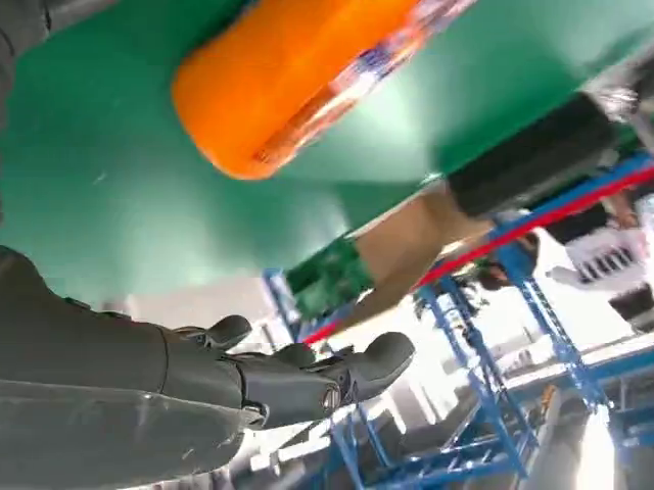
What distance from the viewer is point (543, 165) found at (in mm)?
715

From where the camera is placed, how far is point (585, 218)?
2589mm

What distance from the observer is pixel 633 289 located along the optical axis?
2.47 m

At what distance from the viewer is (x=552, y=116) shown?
705 millimetres

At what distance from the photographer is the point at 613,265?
2.50 metres

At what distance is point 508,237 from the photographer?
2.40m

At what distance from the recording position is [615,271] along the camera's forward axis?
2.49 m

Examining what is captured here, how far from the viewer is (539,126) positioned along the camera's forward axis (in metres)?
0.71

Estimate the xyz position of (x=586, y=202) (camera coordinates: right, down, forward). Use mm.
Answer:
(1259, -207, 2216)

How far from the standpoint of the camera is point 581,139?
69.0 centimetres
